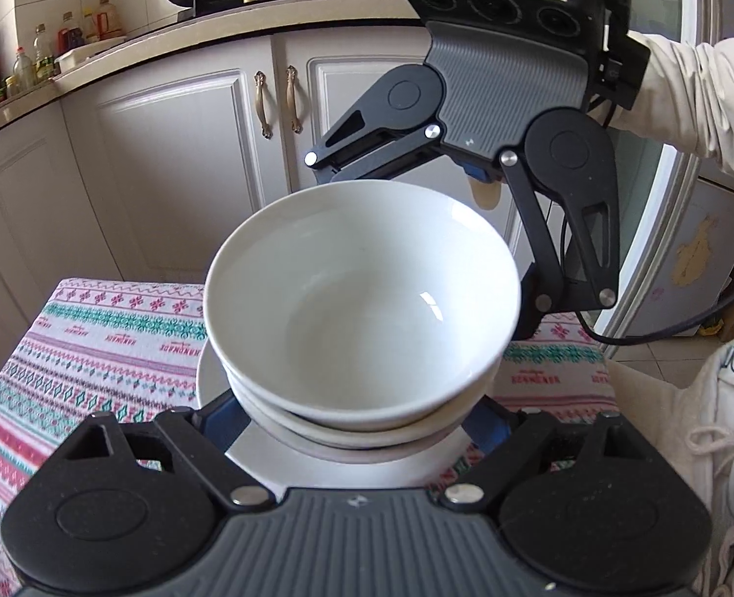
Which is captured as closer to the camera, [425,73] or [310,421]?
[310,421]

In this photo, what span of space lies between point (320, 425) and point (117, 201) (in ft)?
3.409

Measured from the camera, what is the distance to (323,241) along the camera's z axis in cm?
15.8

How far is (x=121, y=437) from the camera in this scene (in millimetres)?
72

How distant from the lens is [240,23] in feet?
1.609

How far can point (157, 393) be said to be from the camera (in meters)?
0.243

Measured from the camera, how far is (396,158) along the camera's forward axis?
16.6 cm

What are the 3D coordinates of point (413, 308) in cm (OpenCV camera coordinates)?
(2.0, 0.4, 15.9)

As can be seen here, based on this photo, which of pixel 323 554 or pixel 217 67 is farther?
pixel 217 67

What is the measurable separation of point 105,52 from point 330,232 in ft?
2.706

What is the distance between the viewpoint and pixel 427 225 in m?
0.153

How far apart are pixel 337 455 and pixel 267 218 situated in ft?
0.315

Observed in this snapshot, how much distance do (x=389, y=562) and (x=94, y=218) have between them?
3.849ft

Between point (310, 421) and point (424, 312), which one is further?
point (424, 312)

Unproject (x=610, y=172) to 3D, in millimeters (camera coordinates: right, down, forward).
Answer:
(102, -53, 121)

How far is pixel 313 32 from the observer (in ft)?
1.781

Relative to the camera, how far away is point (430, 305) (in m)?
0.158

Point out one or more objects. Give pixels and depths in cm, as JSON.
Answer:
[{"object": "tablecloth", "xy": [92, 345], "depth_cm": 27.5}, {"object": "stacked bowls", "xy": [361, 306], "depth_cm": 16.0}]
